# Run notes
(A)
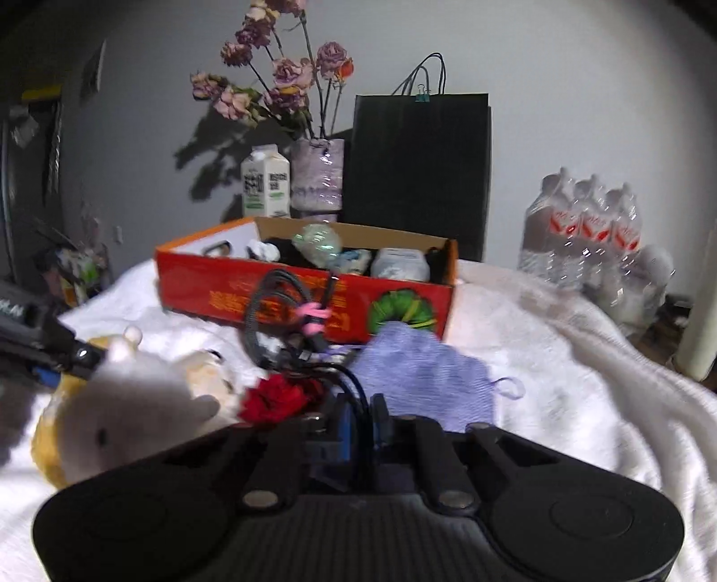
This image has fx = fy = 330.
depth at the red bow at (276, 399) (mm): 191
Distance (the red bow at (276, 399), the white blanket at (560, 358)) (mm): 249
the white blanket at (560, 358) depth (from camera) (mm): 269
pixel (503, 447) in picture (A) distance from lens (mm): 78
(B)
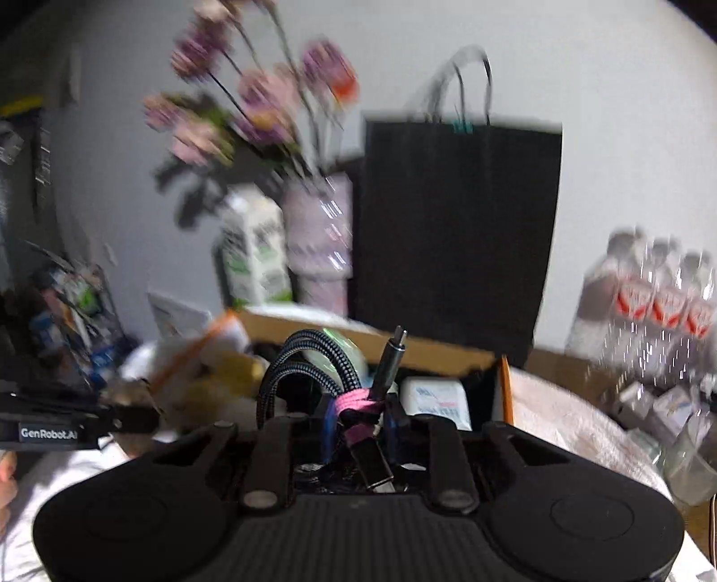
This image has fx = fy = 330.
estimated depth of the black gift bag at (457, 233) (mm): 381
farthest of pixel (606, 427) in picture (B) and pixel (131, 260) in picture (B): pixel (131, 260) in picture (B)
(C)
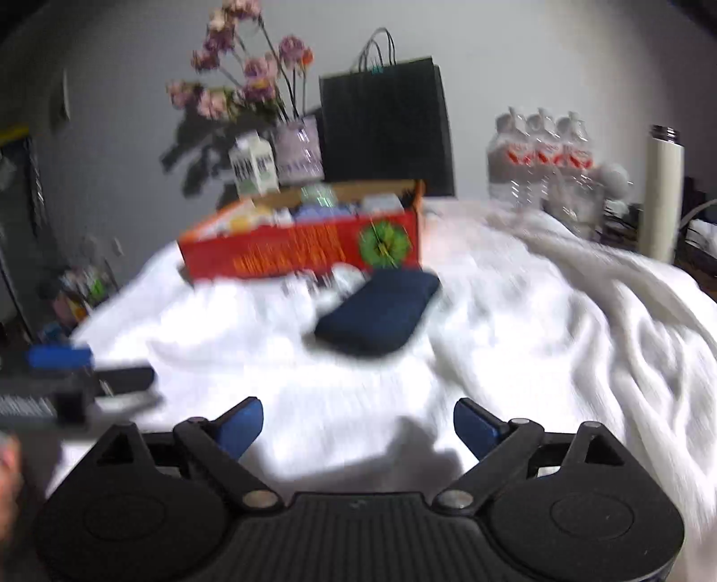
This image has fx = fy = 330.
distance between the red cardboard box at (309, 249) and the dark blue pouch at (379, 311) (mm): 178
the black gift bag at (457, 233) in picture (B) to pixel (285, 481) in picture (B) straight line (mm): 373
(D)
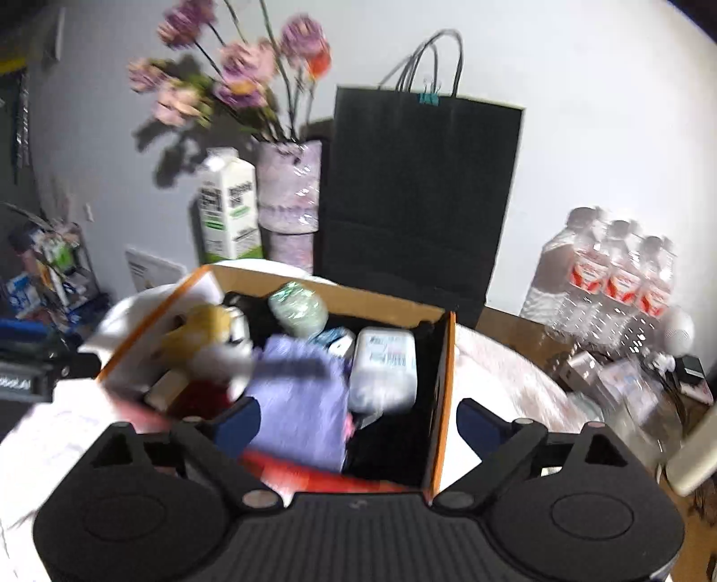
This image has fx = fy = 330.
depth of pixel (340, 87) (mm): 363
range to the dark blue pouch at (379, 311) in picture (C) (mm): 233
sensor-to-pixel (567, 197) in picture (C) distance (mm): 366
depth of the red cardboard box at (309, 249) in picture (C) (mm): 376
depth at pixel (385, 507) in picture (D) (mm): 54
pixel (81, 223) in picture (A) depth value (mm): 1490
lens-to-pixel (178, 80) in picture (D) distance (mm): 331
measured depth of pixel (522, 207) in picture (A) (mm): 551
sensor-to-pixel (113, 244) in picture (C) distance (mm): 1344
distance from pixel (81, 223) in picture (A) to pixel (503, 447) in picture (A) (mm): 2390
